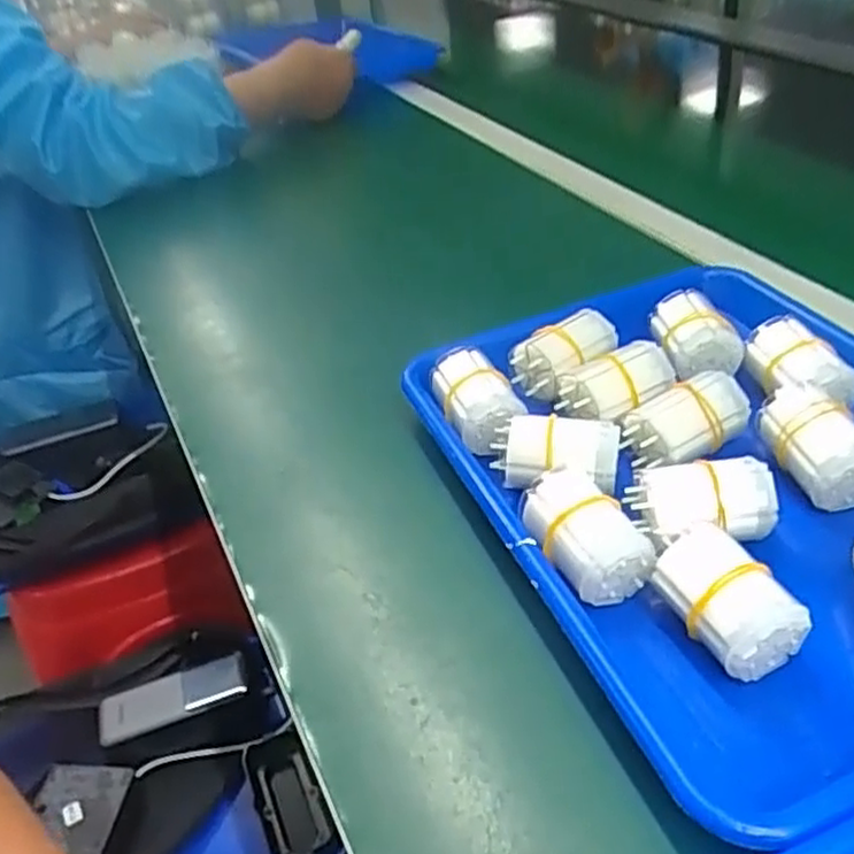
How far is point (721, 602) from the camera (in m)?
0.32
